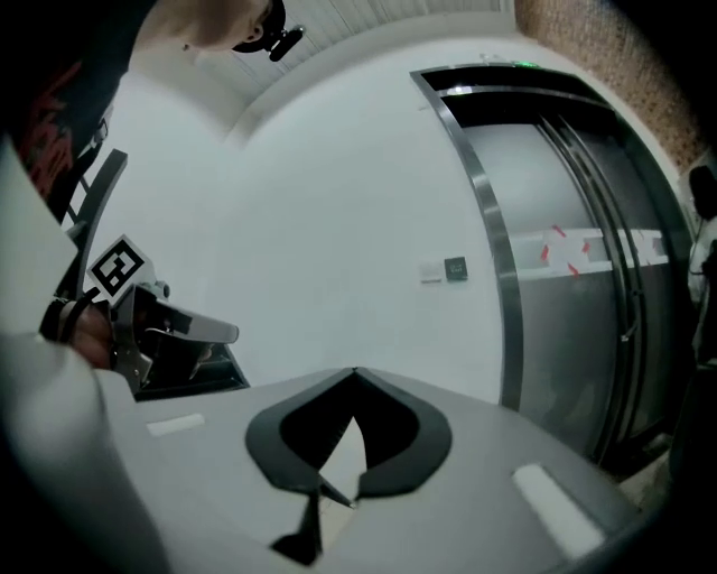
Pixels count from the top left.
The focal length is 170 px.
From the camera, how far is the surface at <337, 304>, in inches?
29.9

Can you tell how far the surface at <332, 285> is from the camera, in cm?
77.7

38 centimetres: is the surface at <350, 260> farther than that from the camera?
Yes

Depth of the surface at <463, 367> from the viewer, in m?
0.547

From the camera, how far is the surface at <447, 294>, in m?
0.613

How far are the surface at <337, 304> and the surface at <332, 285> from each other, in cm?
9.3

